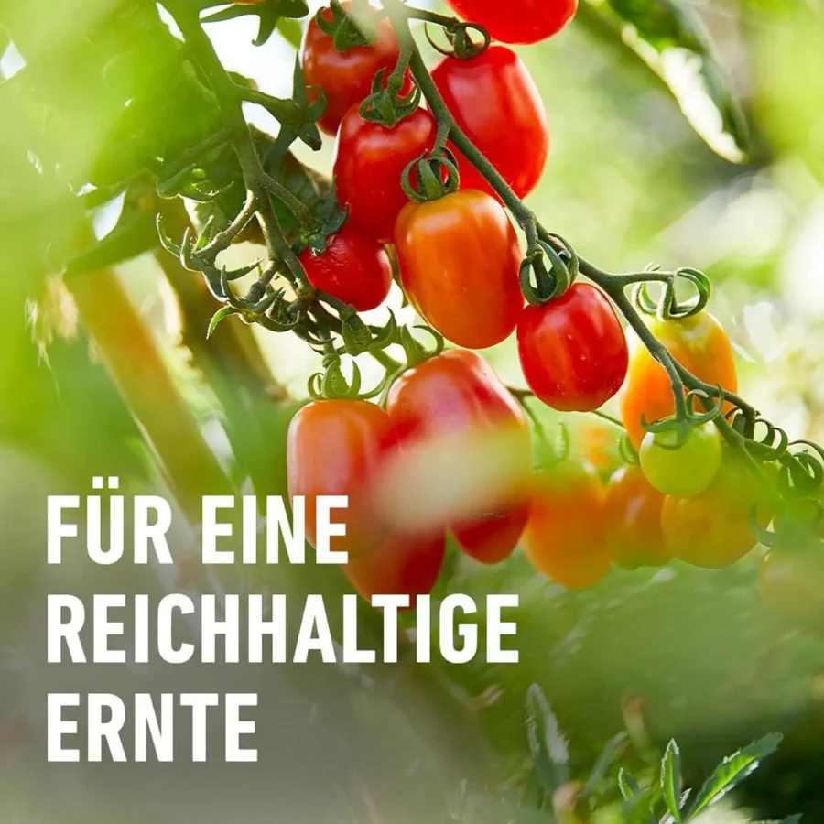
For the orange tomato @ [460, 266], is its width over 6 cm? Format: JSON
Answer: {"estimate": false}
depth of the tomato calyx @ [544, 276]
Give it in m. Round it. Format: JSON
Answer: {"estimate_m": 0.36}
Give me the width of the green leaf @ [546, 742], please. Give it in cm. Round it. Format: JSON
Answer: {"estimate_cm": 1}
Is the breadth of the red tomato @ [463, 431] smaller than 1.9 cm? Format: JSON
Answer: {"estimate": false}
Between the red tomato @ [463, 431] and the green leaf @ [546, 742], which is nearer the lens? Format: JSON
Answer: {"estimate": "red tomato"}
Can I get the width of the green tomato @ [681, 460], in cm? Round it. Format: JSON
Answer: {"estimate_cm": 2}
